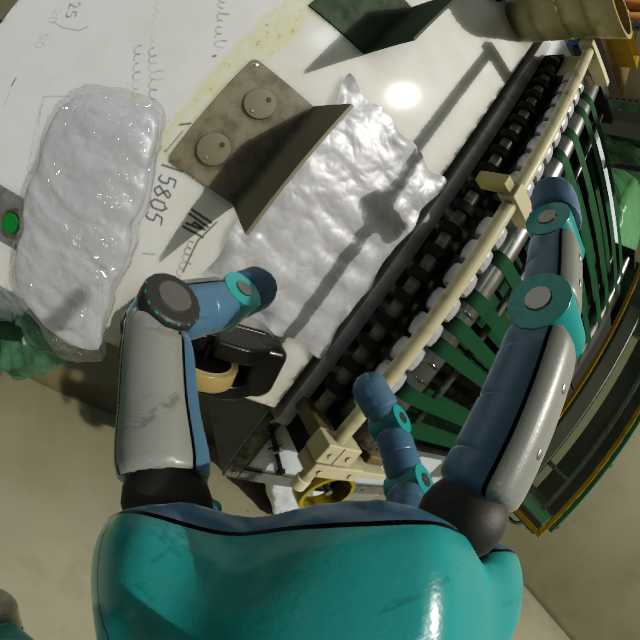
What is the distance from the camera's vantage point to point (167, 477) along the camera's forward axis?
41mm

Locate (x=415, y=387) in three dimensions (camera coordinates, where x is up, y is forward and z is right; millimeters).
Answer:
(-81, 365, 114)

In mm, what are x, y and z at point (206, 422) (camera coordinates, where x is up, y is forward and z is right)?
(-457, 1315, -506)

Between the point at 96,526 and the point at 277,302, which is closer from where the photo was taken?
the point at 277,302

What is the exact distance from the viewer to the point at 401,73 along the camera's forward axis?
0.287 m

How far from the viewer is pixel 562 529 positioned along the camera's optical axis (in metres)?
1.473

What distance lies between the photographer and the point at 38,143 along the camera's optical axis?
0.184m

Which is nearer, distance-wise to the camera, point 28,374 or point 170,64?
point 170,64

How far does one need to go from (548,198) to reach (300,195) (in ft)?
0.877

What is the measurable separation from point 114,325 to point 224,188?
18.5 centimetres

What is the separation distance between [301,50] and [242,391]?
36.7 cm

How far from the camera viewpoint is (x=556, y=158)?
0.308 m

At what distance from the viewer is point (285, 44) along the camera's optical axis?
0.767 feet

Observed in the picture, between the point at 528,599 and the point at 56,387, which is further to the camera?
the point at 528,599

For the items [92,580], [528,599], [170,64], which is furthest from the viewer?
[528,599]

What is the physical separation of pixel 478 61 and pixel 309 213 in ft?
1.135

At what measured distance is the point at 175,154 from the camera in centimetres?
24.8

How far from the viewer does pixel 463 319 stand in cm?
35.0

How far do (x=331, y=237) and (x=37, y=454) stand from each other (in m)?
1.059

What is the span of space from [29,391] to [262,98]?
1.223 m

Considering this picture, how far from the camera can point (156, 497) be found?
38 millimetres

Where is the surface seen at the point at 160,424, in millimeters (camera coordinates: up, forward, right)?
(-17, 45, -25)

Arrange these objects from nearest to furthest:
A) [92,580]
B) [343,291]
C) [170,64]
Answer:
[92,580], [170,64], [343,291]
